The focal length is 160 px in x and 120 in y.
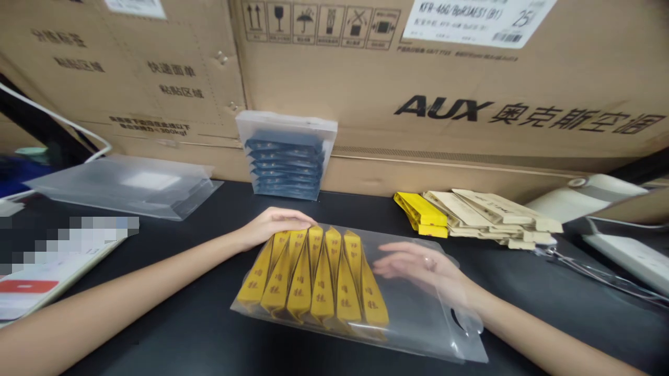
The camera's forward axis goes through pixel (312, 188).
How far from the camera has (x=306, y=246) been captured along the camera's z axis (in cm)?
22.9

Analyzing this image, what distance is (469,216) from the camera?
1.035ft

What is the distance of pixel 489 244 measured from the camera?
0.340 metres

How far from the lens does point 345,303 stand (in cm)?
17.2

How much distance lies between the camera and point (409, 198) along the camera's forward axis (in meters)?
0.386

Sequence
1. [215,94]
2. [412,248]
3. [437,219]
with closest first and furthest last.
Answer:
1. [412,248]
2. [215,94]
3. [437,219]

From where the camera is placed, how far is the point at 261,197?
0.399m

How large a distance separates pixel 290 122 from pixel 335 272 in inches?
10.72

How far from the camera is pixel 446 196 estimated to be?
371mm

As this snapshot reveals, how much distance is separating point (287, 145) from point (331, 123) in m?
0.079

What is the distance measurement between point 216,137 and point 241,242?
0.890ft

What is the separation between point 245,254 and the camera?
0.256 meters

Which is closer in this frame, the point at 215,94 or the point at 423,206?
the point at 215,94

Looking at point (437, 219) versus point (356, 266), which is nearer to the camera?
point (356, 266)

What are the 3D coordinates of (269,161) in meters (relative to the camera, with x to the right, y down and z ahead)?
(-0.079, -0.065, 0.299)

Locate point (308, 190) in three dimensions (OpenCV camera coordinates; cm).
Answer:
(-0.9, 0.5, 35.7)

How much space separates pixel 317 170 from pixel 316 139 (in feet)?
0.237

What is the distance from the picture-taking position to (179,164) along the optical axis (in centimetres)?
36.0

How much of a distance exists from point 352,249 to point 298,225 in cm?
8.8

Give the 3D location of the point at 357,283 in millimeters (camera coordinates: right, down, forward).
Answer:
(52, 145, 191)

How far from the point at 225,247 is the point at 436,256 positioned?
0.288 m

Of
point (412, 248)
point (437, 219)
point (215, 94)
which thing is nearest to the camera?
point (412, 248)

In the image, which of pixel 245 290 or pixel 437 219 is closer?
pixel 245 290
